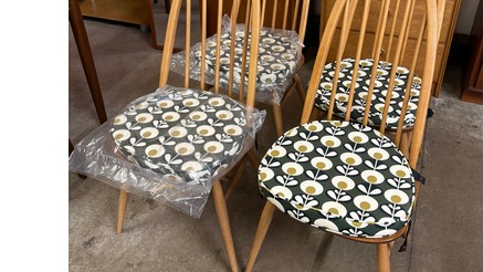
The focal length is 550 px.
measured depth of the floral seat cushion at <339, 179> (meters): 1.44
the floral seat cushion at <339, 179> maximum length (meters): 0.41
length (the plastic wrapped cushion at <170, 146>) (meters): 0.56
